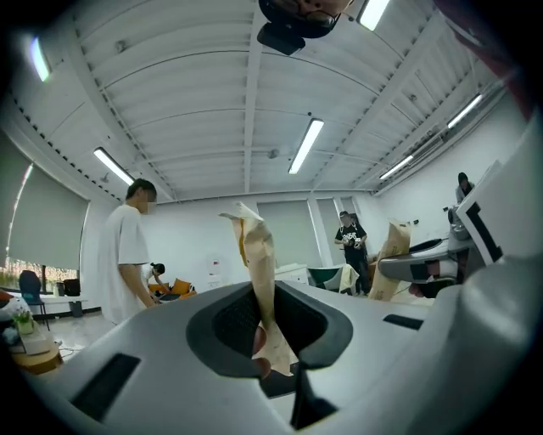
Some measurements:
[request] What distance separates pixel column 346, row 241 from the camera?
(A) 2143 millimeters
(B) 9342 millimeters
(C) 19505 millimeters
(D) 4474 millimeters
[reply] A
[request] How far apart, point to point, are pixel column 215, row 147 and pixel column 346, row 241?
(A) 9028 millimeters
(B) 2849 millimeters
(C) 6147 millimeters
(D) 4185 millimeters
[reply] B
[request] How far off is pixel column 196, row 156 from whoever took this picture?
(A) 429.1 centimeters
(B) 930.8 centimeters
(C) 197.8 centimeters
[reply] C
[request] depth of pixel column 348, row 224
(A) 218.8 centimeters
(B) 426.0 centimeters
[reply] A
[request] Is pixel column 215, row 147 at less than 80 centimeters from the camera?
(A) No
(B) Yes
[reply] A
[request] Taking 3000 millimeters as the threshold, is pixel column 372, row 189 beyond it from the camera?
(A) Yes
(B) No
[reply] A
